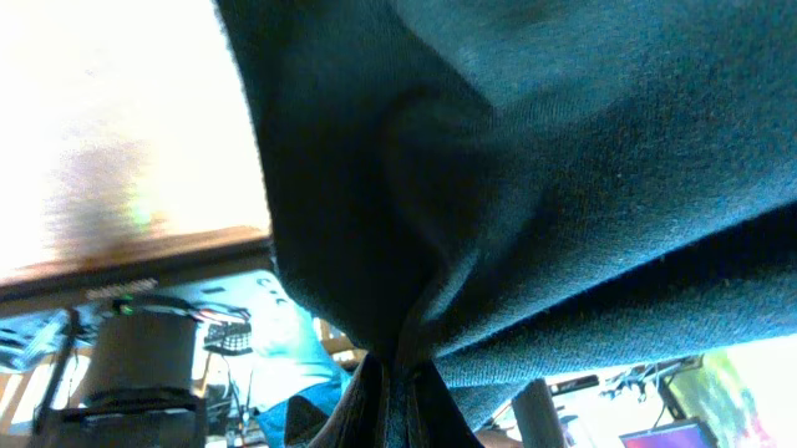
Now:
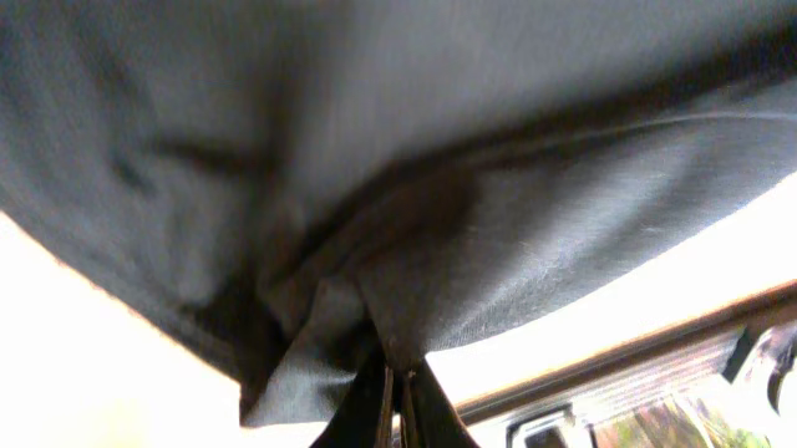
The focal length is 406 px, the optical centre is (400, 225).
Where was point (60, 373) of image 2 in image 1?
[28, 120]
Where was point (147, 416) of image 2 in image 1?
[122, 176]
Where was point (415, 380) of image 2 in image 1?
on the gripper
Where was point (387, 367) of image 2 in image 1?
on the gripper
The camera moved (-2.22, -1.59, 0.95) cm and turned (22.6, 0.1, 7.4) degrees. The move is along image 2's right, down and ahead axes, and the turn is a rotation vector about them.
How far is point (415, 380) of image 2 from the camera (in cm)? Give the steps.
Match in image 1: it moves with the camera, so can't triangulate
Depth ~ 7.5 cm
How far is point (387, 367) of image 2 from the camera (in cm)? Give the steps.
Match in image 1: it moves with the camera, so can't triangulate
Depth ~ 8.3 cm
